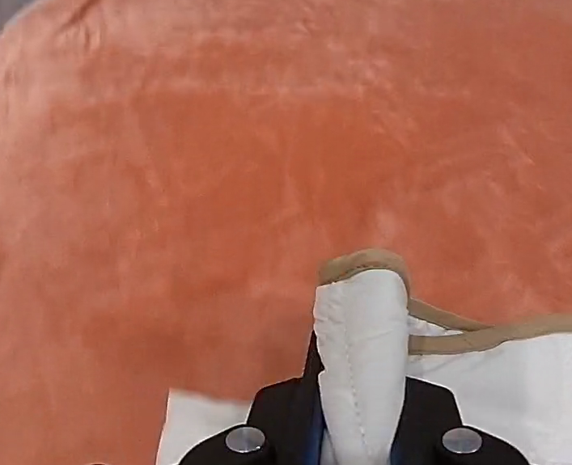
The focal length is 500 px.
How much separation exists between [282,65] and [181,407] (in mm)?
263

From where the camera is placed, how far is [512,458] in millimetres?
67

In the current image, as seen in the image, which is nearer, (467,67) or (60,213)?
(60,213)

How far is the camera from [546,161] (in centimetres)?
33.5

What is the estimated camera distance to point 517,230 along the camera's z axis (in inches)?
11.42

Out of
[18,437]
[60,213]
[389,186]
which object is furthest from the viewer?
[389,186]

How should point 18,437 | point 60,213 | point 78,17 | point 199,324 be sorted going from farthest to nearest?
point 78,17, point 60,213, point 199,324, point 18,437

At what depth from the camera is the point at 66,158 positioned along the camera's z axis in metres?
0.28

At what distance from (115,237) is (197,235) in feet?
0.14

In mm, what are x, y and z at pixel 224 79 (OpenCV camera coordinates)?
(-46, -109, 345)

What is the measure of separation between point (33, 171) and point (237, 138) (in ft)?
0.43

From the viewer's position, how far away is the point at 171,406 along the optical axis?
0.651 ft

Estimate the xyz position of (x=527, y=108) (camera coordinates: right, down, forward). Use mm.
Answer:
(203, -105, 377)

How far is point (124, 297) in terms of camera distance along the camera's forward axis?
232 mm

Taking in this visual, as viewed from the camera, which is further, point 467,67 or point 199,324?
point 467,67

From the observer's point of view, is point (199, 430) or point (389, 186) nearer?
point (199, 430)

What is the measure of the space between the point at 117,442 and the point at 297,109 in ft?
0.78

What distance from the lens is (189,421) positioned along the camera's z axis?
190 millimetres

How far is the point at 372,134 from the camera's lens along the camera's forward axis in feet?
1.07

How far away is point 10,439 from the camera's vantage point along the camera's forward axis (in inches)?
7.07

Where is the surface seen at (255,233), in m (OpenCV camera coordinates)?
(-0.016, 0.000, 0.265)

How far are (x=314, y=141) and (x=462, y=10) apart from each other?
30.2cm

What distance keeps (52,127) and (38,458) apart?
0.20m
